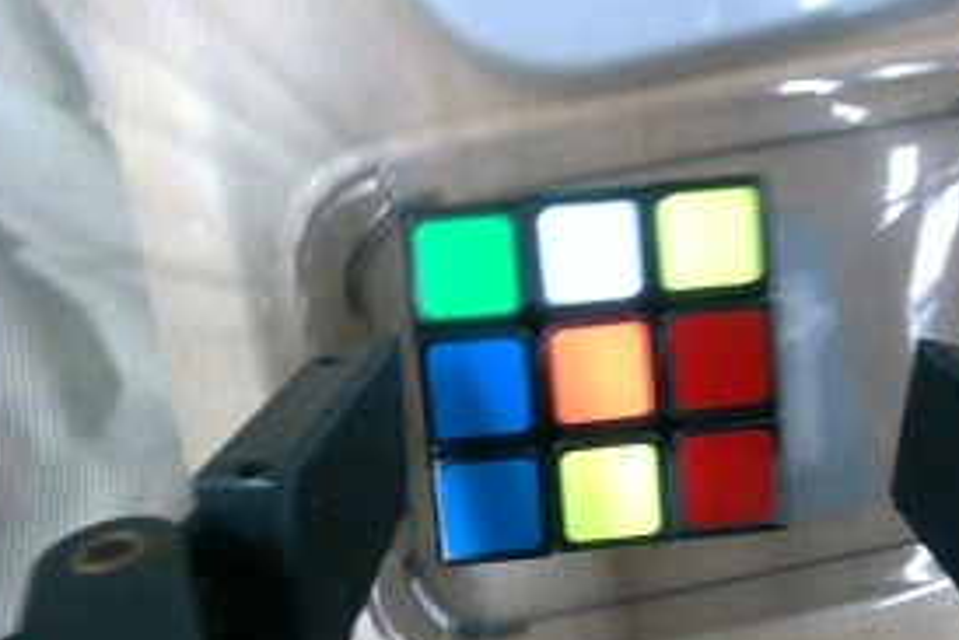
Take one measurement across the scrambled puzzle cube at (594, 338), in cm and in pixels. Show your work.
Physical size ≈ 5.4 cm
Opposite edges: (581, 196), (614, 544)
Apparent size = sqrt((614 - 581)^2 + (544 - 196)^2) = 350 px
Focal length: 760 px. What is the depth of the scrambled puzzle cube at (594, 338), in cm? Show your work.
Distance = focal length * physical size / apparent size = 760 * 5.4 / 350 = 11.7 cm
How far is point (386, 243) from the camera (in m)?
0.174
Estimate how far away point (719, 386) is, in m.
0.119
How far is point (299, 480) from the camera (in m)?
0.072
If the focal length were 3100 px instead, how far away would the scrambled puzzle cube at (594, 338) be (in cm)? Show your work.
Distance = focal length * physical size / apparent size = 3100 * 5.4 / 350 = 47.8 cm
